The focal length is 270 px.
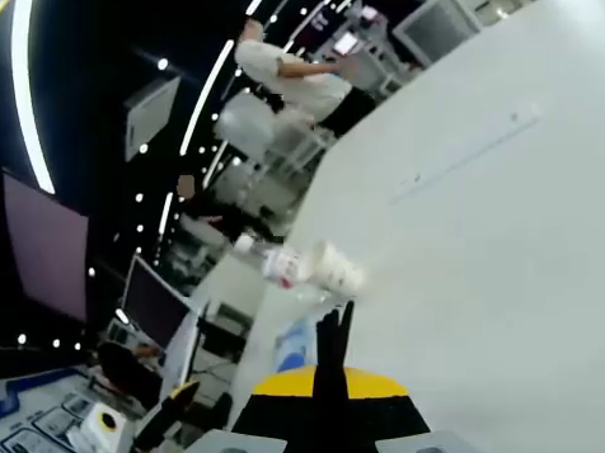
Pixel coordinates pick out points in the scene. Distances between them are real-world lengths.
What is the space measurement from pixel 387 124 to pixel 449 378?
26.84 inches

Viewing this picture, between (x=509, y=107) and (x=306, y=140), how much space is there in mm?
2714

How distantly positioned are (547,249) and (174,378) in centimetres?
76.6

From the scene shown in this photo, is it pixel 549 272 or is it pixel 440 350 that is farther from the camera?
pixel 440 350

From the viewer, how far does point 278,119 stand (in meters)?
2.869

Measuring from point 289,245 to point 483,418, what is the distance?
2.280ft

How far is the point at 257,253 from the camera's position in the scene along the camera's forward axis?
1.372 ft

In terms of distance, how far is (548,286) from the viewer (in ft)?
0.480

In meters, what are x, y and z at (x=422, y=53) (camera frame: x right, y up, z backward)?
(0.562, 0.881, -1.044)

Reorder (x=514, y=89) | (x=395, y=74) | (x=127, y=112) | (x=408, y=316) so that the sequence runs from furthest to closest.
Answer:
(x=127, y=112), (x=395, y=74), (x=514, y=89), (x=408, y=316)

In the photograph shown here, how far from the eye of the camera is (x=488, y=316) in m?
0.185

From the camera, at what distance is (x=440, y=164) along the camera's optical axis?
0.381 meters

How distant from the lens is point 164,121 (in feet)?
10.436

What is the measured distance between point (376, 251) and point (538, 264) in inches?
9.81

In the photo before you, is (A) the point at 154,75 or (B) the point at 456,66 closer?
(B) the point at 456,66

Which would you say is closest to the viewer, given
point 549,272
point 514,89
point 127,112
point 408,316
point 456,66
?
point 549,272

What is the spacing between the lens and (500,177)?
257 mm

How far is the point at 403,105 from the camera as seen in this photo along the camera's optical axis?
68.5 centimetres

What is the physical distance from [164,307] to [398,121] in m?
0.826

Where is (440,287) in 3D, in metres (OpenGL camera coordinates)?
(0.146, -0.063, -0.255)

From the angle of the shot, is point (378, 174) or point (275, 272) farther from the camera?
point (378, 174)

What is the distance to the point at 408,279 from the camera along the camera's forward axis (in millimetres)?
305

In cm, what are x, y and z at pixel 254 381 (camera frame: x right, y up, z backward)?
(-10.5, -31.4, -48.3)
